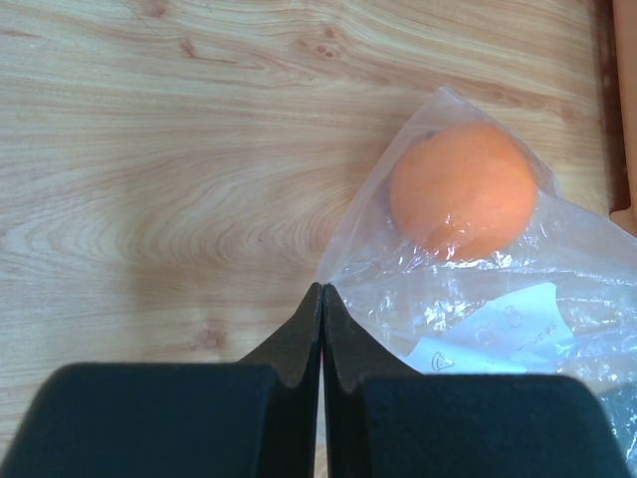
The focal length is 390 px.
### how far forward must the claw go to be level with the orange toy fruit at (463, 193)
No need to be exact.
0.06 meters

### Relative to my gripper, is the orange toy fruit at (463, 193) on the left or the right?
right

